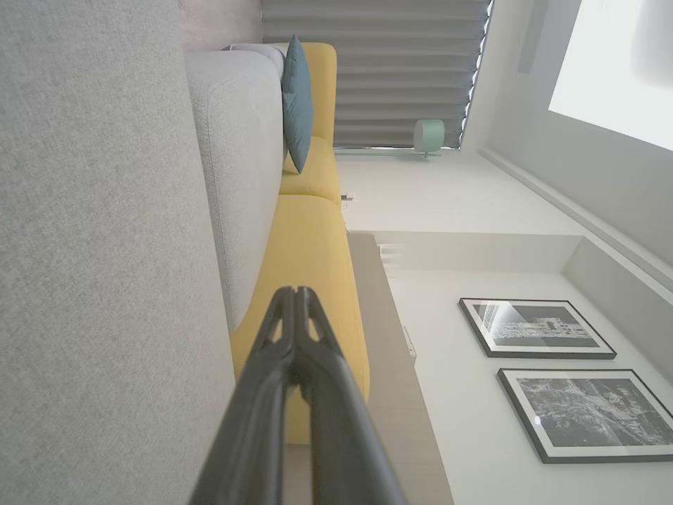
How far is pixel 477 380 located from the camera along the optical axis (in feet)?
5.18

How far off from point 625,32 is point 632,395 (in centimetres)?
205.5

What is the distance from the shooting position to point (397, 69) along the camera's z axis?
139.52 inches

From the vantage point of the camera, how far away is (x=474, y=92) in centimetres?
370.5

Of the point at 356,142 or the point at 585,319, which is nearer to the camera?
the point at 585,319

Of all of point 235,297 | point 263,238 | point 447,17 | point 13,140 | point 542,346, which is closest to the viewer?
point 13,140

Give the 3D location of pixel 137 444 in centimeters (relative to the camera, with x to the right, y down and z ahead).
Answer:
(-14.2, 13.9, 22.2)

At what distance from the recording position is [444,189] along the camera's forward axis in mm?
2878

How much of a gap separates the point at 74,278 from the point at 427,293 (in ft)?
6.86

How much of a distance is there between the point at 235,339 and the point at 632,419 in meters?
1.59

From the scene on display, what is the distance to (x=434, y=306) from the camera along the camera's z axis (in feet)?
6.64

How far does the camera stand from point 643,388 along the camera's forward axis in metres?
1.56

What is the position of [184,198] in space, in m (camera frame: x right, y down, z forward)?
(-0.146, -0.053, 0.316)

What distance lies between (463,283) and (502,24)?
2.72 m

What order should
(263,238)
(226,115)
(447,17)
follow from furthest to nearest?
1. (447,17)
2. (263,238)
3. (226,115)

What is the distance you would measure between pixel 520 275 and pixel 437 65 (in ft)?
7.67

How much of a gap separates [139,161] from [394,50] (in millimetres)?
3809

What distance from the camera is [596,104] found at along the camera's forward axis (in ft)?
7.78

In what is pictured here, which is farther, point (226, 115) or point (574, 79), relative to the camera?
point (574, 79)

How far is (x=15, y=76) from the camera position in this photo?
127mm

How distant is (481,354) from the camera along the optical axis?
67.70 inches

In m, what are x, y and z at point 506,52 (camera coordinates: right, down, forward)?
(1.633, -1.937, 3.543)

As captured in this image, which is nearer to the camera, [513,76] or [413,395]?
[413,395]
